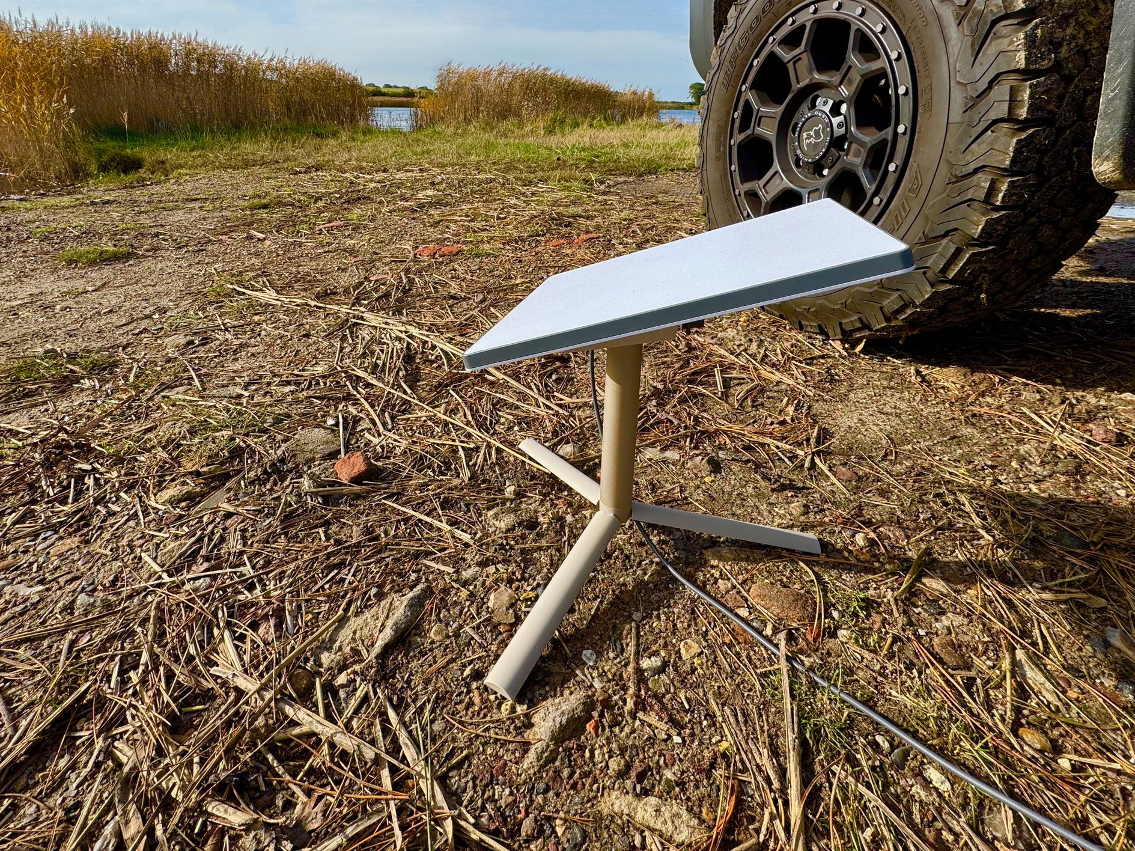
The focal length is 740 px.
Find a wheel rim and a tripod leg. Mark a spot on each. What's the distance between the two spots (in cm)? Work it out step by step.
Wheel rim: pixel (825, 112), depth ≈ 127.6 cm
Tripod leg: pixel (551, 607), depth ≈ 84.9 cm
Difference across the image ≈ 86.1 cm
Depth difference = 127.6 − 84.9 = 42.7 cm
Total distance = √(difference across the image² + depth difference²) = √(86.1² + 42.7²) = 96.1 cm
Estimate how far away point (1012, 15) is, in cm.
103.8
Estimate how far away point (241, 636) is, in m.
0.84
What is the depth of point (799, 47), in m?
1.32
